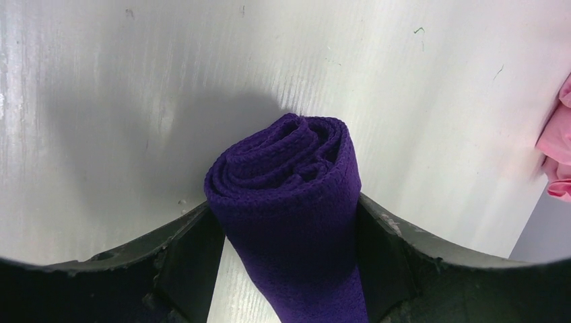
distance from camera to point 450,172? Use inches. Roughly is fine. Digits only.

11

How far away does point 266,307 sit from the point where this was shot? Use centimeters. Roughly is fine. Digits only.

20

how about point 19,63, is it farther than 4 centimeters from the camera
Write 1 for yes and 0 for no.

1

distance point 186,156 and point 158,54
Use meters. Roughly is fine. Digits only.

0.04

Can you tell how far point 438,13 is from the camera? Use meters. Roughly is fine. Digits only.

0.19

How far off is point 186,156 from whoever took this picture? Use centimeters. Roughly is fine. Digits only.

13

